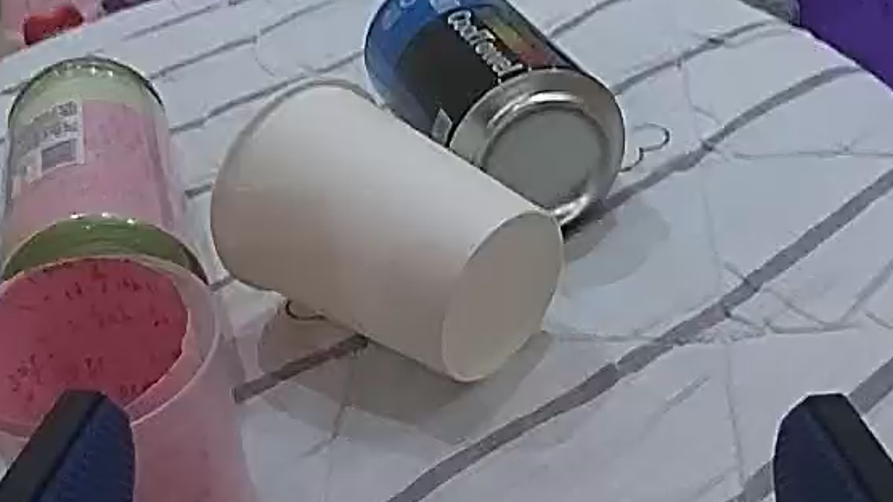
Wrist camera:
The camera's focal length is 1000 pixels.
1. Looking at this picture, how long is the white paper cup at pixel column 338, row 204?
0.102 m
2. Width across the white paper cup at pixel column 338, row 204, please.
0.057 m
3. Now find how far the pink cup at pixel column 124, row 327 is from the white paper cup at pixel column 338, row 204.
0.067 m
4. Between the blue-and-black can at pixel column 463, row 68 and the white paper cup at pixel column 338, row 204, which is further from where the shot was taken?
the blue-and-black can
